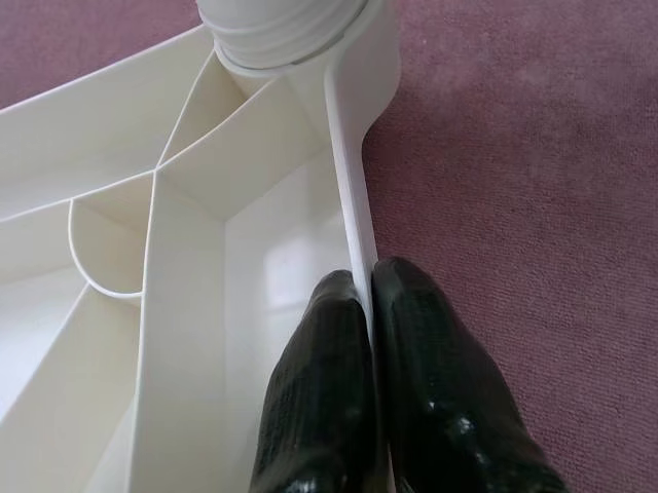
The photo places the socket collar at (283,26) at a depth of 0.117 m.
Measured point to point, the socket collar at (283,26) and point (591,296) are 0.122 m apart.
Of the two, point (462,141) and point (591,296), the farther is point (462,141).
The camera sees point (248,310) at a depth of 0.151 m.
